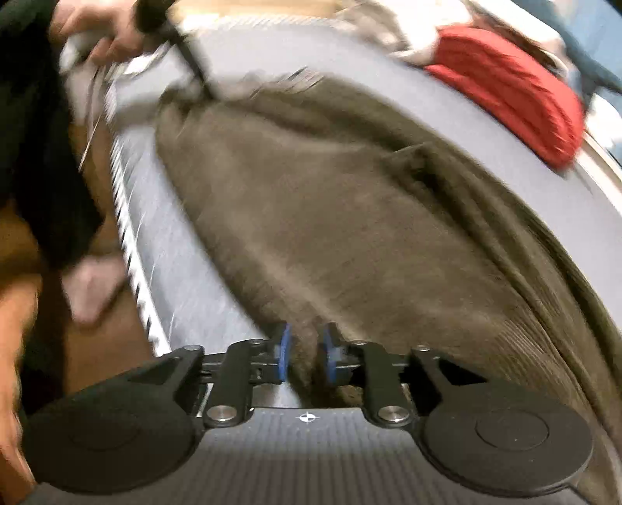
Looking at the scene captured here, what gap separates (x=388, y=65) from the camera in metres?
0.79

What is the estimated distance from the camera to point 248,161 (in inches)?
12.71

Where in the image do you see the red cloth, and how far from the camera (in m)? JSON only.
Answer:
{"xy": [505, 89], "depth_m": 0.612}

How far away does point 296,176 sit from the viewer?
314 millimetres

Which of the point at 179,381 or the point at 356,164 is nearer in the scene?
the point at 179,381

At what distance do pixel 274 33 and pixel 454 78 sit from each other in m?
0.66

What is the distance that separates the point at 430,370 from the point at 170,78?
2.281 ft

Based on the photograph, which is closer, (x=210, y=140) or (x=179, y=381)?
(x=179, y=381)

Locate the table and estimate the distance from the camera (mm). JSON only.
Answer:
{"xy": [175, 271], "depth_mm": 242}

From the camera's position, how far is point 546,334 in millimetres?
239

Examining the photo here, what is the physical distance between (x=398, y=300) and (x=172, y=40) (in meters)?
0.45

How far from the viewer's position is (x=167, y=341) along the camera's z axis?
0.672 feet

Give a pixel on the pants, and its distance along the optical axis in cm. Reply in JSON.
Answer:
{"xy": [330, 217], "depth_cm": 28.7}

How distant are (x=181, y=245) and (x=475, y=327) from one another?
0.29m

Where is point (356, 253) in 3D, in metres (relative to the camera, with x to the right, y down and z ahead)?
(0.043, -0.008, 0.266)

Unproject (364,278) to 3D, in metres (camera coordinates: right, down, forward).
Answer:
(0.048, 0.015, 0.252)

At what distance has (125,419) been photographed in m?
0.05

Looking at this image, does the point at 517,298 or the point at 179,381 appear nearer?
the point at 179,381

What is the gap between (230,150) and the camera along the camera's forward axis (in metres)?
0.33

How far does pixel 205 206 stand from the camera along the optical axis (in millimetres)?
277
